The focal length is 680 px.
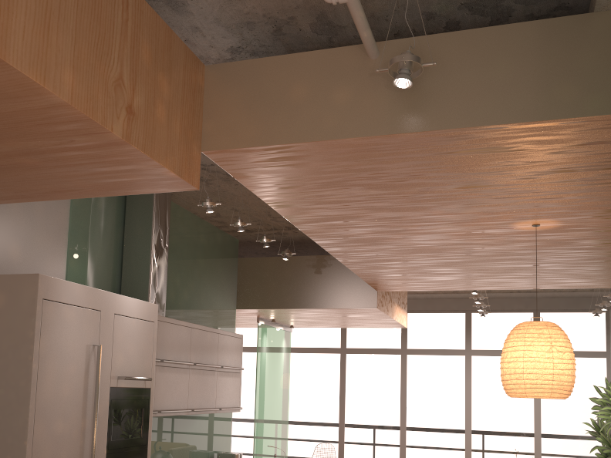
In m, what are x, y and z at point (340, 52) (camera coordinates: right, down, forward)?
(0.14, -0.73, 2.96)

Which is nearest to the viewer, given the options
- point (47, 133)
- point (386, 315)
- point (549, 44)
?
point (47, 133)

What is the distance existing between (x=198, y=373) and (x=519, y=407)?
664 cm

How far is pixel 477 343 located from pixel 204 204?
7.40 meters

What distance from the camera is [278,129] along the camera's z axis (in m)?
2.96

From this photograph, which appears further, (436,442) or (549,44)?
(436,442)

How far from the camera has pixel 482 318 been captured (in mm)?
10925

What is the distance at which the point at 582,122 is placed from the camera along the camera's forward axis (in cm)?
267

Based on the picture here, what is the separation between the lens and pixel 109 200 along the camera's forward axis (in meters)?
5.14

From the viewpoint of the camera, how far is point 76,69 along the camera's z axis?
2.19m

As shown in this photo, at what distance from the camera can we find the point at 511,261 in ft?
17.4

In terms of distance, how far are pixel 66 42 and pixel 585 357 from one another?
32.6ft

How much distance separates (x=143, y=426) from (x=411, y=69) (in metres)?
2.66

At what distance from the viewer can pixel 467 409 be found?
10648 mm

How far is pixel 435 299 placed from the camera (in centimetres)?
1116

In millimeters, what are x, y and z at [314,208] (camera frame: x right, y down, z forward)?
(49, -113, 3932)

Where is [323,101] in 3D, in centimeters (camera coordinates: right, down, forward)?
(7, -53, 294)

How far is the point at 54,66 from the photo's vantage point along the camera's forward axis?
2078mm

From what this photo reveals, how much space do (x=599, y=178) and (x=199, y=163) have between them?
6.10 feet

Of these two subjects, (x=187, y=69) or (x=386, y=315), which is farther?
(x=386, y=315)

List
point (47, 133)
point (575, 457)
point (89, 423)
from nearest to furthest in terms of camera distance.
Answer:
point (47, 133) → point (89, 423) → point (575, 457)

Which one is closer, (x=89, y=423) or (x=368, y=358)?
(x=89, y=423)

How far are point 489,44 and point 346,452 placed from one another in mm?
9336
